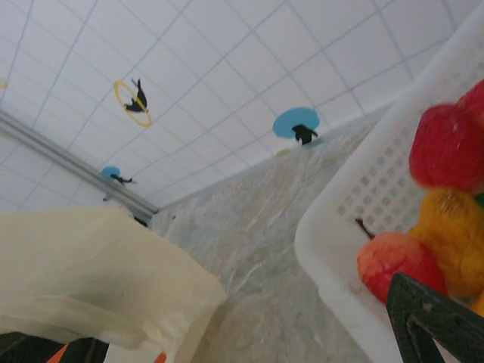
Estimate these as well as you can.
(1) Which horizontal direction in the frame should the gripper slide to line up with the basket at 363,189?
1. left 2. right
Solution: 2
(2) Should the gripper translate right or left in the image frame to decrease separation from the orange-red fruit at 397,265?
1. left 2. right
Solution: 2
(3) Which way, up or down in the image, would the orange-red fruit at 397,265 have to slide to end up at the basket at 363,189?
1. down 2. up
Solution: 2
